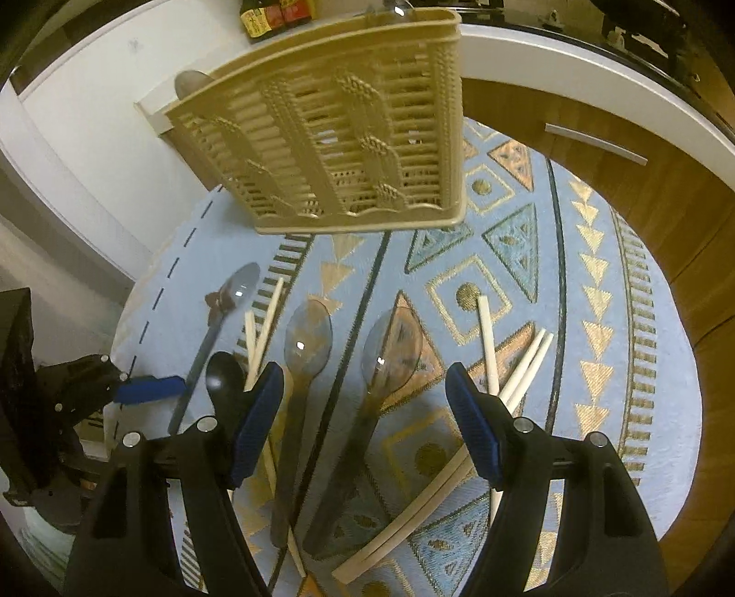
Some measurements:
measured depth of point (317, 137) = 5.4 inches
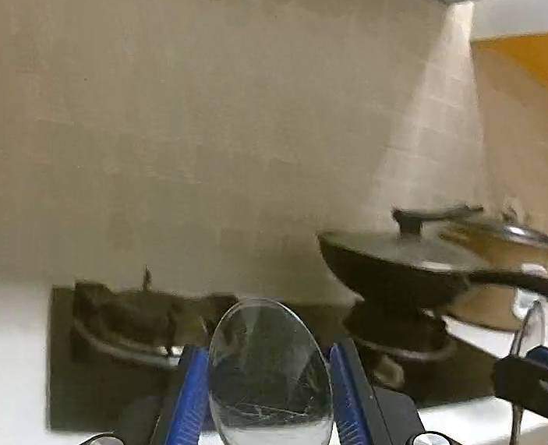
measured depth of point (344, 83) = 38.7 inches
